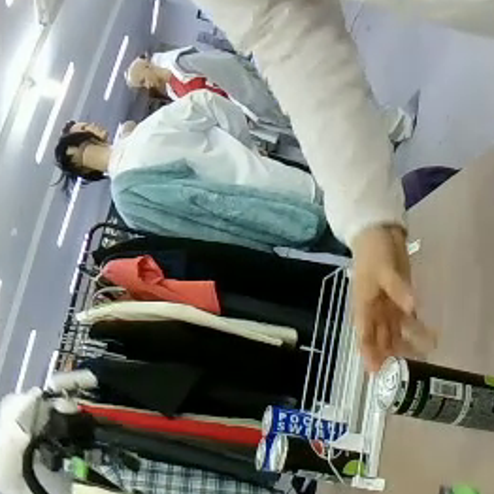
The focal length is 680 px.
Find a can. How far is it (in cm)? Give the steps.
Location: (417, 389)
Opposite edges: (439, 420), (450, 369)
Size in the image = sqrt((450 - 439)**2 + (420 - 369)**2) = 52 px
True size ~ 5.2 cm
Distance = focal length * true size / size in the image = 680 * 5.2 / 52 = 68.0 cm
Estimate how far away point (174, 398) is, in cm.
155.3
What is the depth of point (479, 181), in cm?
87.9
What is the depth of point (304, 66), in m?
0.694
